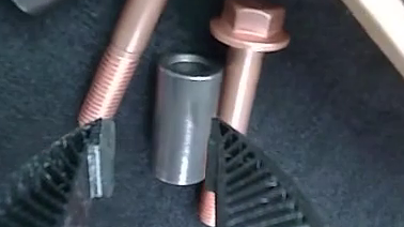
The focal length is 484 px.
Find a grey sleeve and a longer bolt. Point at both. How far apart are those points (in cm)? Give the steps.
Grey sleeve: at (185, 119), depth ≈ 14.7 cm
Longer bolt: at (148, 5), depth ≈ 13.9 cm
Difference across the image ≈ 3.6 cm
Depth difference = 14.7 - 13.9 = 0.8 cm
Distance = √(difference across the image² + depth difference²) = √(3.6² + 0.8²) = 3.7 cm
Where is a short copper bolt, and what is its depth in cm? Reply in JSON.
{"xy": [244, 71], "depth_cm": 14.7}
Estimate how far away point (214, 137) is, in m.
0.121
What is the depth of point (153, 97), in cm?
15.8
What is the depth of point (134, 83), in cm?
15.6
